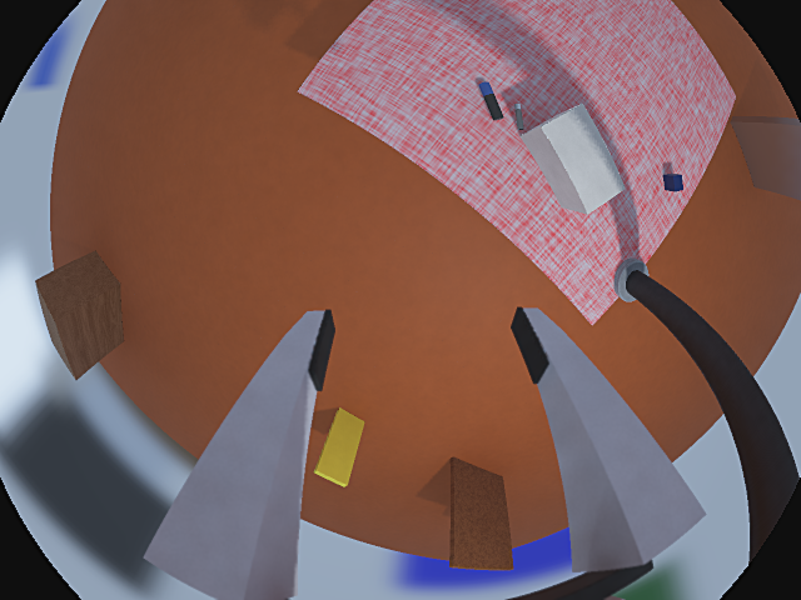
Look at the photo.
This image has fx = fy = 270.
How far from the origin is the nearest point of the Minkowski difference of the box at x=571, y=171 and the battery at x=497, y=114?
39 mm
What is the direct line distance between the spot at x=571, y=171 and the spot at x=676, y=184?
307 mm
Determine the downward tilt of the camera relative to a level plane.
65 deg
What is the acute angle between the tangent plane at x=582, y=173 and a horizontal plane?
0 deg
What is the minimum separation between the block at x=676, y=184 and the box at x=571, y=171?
192 mm
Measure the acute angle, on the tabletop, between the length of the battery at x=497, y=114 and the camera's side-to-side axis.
69 deg
